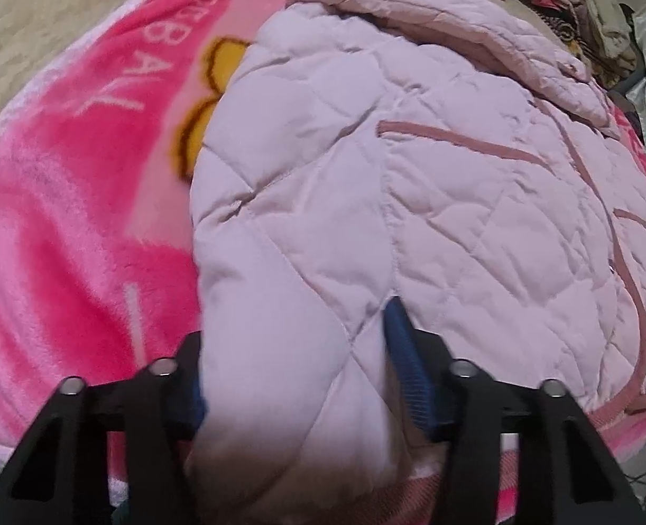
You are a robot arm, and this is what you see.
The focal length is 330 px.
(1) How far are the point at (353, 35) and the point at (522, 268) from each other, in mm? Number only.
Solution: 217
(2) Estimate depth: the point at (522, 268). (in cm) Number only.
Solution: 13.5
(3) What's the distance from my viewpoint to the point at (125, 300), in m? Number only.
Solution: 0.119
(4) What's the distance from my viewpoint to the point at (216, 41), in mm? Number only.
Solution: 213
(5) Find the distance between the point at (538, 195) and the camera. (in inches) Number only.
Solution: 6.3
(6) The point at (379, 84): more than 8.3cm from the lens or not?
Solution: Yes
